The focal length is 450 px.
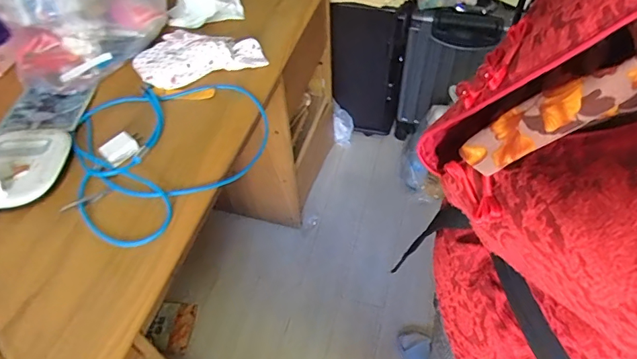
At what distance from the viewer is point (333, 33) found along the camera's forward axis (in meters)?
1.35

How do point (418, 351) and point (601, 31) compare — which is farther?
point (418, 351)

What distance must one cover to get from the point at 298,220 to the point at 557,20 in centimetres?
132.5

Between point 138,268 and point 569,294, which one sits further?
point 138,268

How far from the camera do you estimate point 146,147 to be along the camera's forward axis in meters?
0.68

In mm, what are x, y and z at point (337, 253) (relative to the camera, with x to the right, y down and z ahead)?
(63, 241, 1462)

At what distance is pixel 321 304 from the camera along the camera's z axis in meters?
1.35

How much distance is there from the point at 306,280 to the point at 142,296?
87.7 cm

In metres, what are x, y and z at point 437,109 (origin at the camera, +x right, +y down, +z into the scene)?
(0.389, -0.228, 1.465)

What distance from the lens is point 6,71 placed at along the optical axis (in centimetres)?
79.7

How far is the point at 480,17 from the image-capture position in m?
1.33

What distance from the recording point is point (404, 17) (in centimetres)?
137.6

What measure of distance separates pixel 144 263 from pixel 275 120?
1.919 feet

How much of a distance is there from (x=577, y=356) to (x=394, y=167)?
4.516 feet

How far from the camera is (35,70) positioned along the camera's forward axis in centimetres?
71.2

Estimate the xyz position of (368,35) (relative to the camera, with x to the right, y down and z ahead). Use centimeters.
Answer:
(15.7, -45.0, 139.9)

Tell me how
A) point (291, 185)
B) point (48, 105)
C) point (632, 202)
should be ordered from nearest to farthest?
point (632, 202) → point (48, 105) → point (291, 185)

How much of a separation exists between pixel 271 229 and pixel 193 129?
80.5 centimetres

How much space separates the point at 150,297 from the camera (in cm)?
56.7

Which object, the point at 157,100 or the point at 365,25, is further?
the point at 365,25

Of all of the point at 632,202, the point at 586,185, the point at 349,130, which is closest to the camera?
the point at 632,202

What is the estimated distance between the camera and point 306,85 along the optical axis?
135.5 cm

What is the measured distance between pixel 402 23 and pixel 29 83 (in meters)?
1.05
